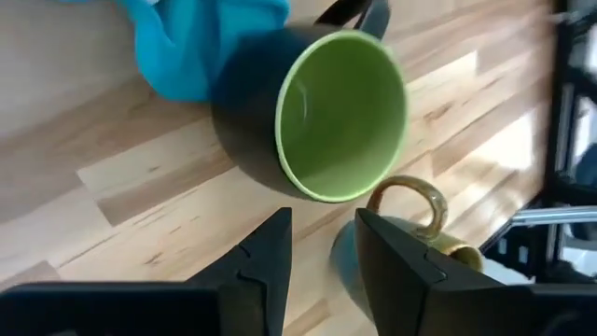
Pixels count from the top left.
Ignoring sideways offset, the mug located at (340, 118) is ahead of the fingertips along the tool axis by 12.5cm.
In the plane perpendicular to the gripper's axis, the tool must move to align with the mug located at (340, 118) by 1.9cm right and 1.6cm up.
